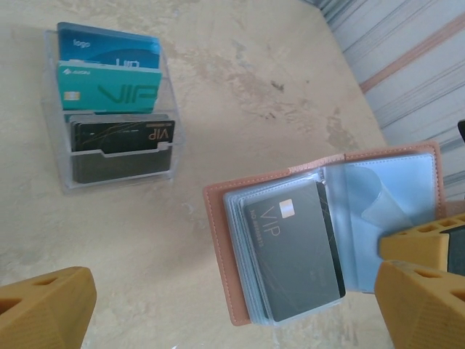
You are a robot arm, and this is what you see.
In which direction, leftward or rightward from the camera, would a sideways sweep of the blue card at (110,47) bring it into contact with the grey VIP credit card at (294,251)?
(1) leftward
(2) rightward
Answer: 2
If the image is revealed gradually from the bottom up, which of the grey VIP credit card at (294,251) or the black card at (123,134) appears last?
(1) the black card
(2) the grey VIP credit card
Answer: 1
Rotate this image 180 degrees: would the grey VIP credit card at (294,251) then appear lower than the teal card at (110,91)?
(1) no
(2) yes
Answer: 1
Turn the picture upside down. Is the grey VIP credit card at (294,251) now to the left or right of the teal card at (110,91)?
(1) right
(2) left
Answer: 2
